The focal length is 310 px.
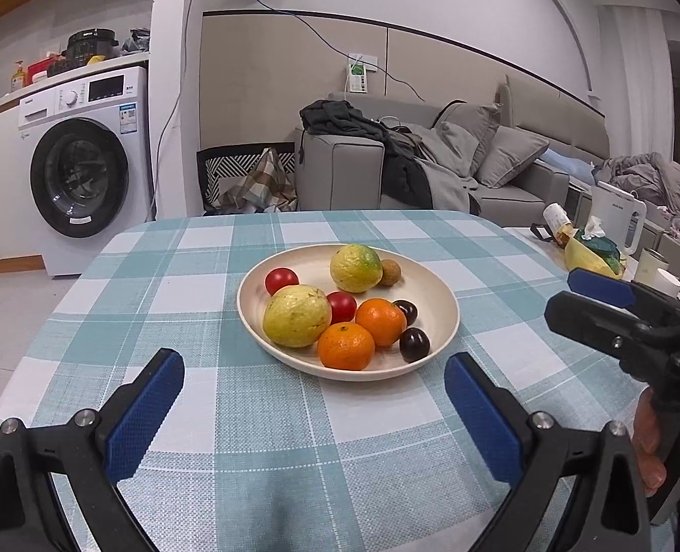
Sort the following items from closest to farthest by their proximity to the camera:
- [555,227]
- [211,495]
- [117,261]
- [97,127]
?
[211,495] < [117,261] < [555,227] < [97,127]

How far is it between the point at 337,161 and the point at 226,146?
0.858 metres

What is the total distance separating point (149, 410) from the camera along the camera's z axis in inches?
2.99

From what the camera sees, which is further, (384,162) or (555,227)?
(384,162)

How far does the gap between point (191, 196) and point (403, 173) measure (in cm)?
92.1

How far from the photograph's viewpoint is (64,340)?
0.202 meters

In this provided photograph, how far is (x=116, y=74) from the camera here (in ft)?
2.402

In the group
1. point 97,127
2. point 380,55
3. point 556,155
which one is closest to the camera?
point 97,127

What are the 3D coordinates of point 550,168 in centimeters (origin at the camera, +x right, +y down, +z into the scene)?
(119.1, -57.6, 137.4)

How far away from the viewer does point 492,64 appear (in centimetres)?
168.9

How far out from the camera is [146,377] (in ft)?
0.270

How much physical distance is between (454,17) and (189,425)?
7.942 ft

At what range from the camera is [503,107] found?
183.5cm

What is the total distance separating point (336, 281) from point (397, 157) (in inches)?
35.12

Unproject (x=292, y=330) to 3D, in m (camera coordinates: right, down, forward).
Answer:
(-0.033, 0.038, 0.217)

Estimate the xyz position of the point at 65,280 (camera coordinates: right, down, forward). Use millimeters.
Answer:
(-1278, 38, 1039)

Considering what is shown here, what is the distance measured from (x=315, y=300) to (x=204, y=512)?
0.528 ft

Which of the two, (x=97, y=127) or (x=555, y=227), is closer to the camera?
(x=555, y=227)

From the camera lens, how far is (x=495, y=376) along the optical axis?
0.226m

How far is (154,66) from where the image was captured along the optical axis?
0.796m

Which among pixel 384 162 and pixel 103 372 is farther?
pixel 384 162

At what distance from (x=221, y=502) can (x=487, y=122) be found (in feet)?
5.518

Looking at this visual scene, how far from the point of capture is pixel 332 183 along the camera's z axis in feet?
3.273
